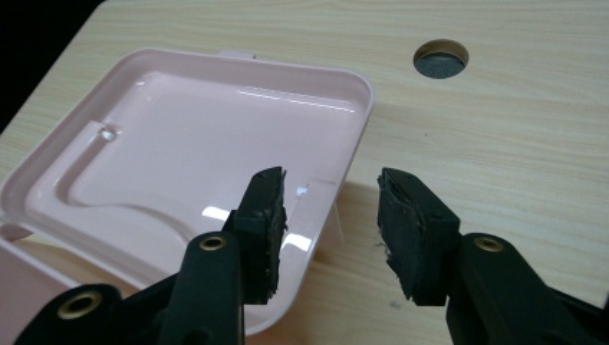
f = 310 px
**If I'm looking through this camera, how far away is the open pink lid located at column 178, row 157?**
The open pink lid located at column 178, row 157 sits about 21.9 centimeters away.

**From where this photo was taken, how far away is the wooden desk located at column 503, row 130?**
Somewhere near 25.3 centimeters.

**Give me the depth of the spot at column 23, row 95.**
Close to 47.8 centimeters.

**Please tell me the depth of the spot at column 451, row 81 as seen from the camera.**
Approximately 28.4 centimeters.

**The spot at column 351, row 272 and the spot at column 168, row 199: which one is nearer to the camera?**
Looks like the spot at column 168, row 199.

